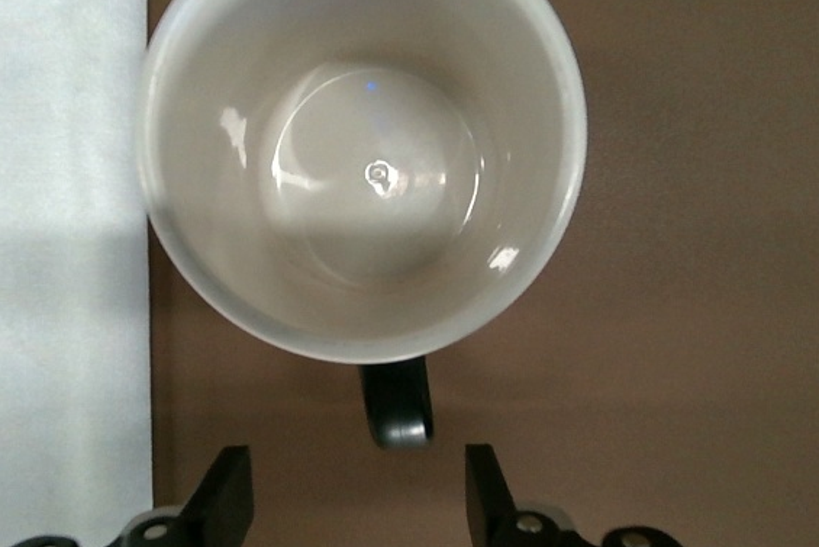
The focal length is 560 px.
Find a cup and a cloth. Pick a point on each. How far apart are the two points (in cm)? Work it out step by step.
Cup: at (360, 112), depth ≈ 18.1 cm
Cloth: at (38, 311), depth ≈ 19.7 cm
Gap in the image plane ≈ 13.3 cm
Depth gap = 19.7 - 18.1 = 1.6 cm
Straight-line distance = √(gap in the image plane² + depth gap²) = √(13.3² + 1.6²) = 13.4 cm
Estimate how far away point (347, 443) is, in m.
0.201
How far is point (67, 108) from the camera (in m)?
0.192
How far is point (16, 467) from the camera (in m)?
0.202
